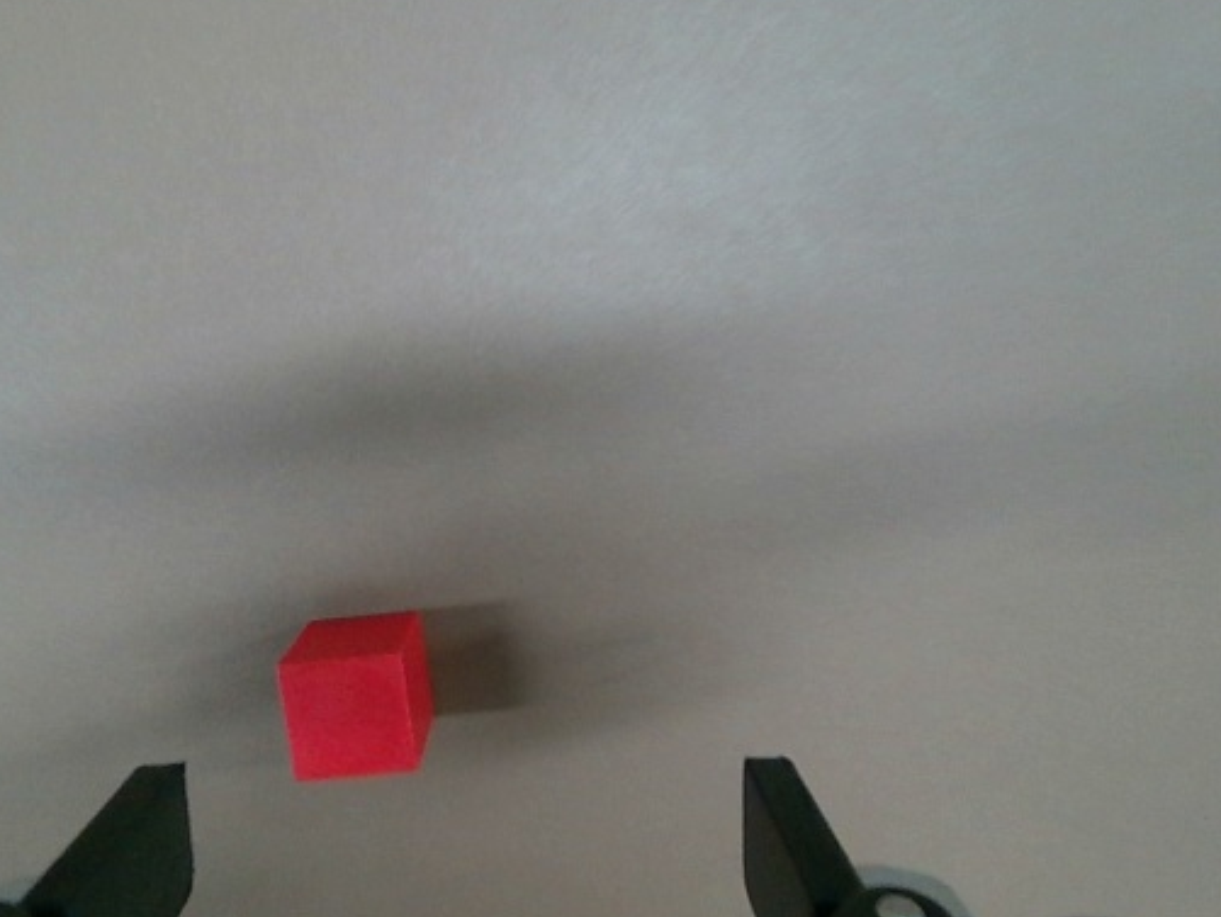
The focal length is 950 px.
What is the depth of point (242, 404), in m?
0.27
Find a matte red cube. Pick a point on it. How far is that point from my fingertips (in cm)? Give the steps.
Where the fingertips would meet: at (466, 777), depth: about 16.4 cm
Matte red cube: at (353, 674), depth: about 24.9 cm
Forward = object depth - fingertip depth = 24.9 - 16.4 = 8.5 cm
Right of the fingertips: about -3.6 cm
Down from the fingertips: about 0.4 cm
Total distance = sqrt(forward^2 + right^2 + down^2) = sqrt(8.5^2 + (-3.6)^2 + 0.4^2) = 9.2 cm
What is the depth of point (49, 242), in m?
0.27
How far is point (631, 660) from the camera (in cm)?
28.3
